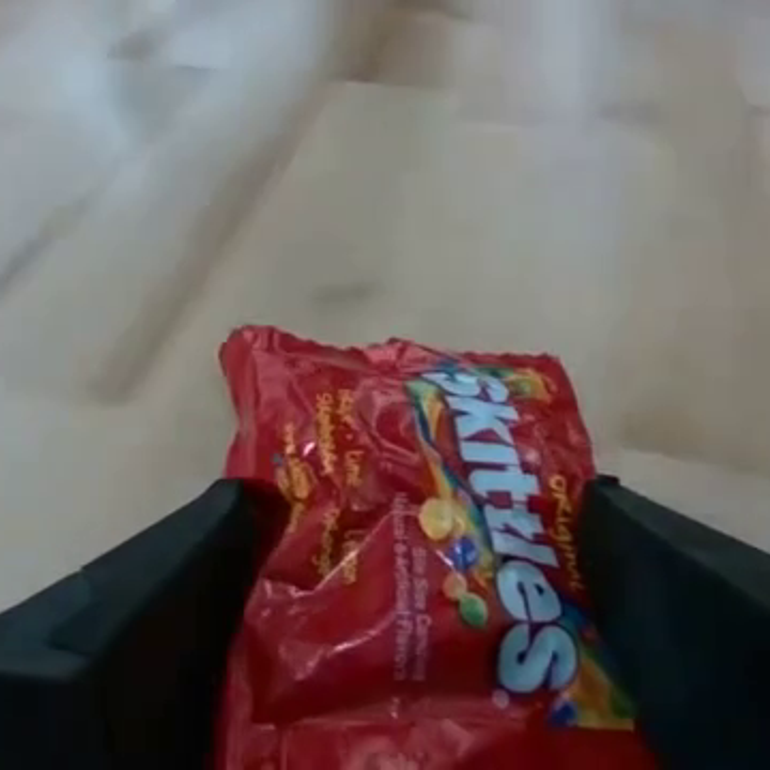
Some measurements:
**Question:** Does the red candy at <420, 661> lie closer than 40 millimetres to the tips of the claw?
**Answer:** Yes.

